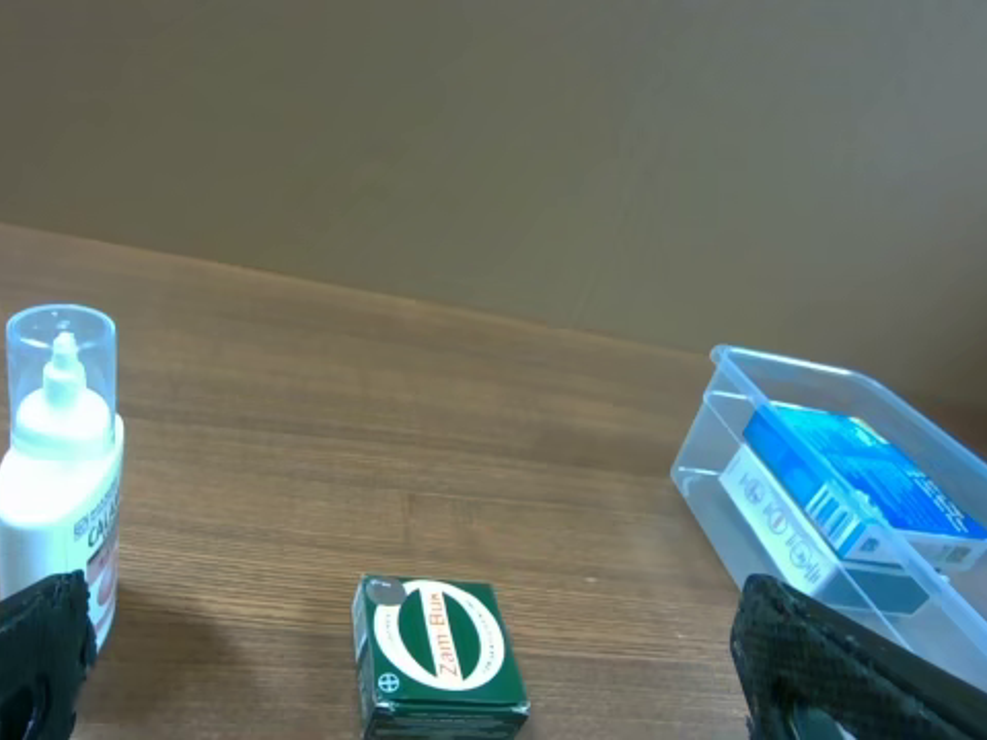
Input: If someone blew on the spray bottle at (60, 469) from the side facing away from the middle of the photo, which way would it drift in the image, right or left? Return JSON.
Output: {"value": "right"}
Input: If you cut the picture in two and binned the half without the container at (957, 609), which half, right or left, did you bin? Return JSON.
Output: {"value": "left"}
